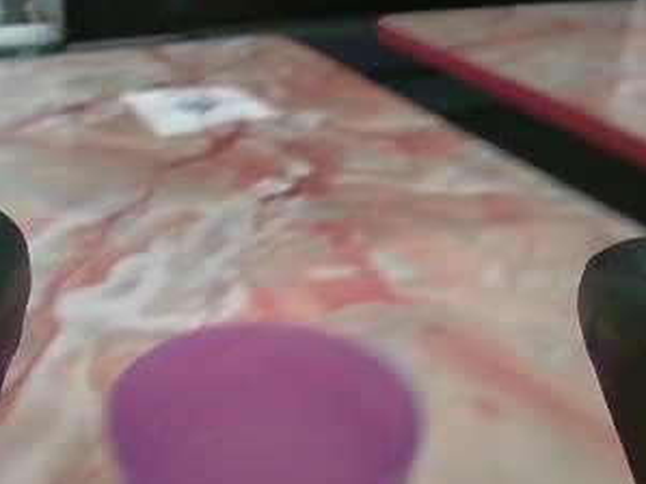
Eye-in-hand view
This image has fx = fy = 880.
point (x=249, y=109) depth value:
683 millimeters
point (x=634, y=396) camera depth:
94 millimeters
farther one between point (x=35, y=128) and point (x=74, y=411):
Point (x=35, y=128)
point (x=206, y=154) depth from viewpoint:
593 millimeters
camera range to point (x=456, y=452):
331 millimeters
